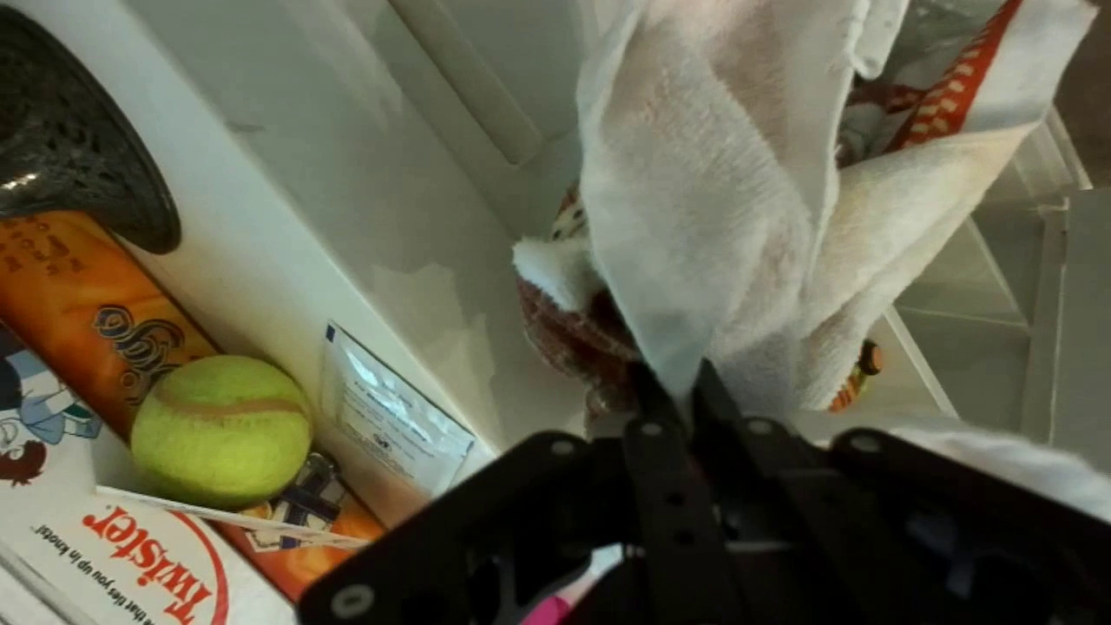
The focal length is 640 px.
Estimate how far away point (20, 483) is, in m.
0.236
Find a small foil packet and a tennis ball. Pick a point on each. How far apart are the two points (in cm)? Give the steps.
Small foil packet: pixel (391, 417), depth: about 23.0 cm
Tennis ball: pixel (221, 430), depth: about 23.1 cm
Difference in the image plane: about 6.2 cm
Depth difference = 23.1 - 23.0 = 0.1 cm
Straight-line distance = sqrt(difference in the image plane^2 + depth difference^2) = sqrt(6.2^2 + 0.1^2) = 6.2 cm
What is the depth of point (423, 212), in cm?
21.2
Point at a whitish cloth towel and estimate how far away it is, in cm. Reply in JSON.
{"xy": [720, 200], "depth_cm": 13.8}
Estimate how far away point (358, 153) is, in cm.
20.3
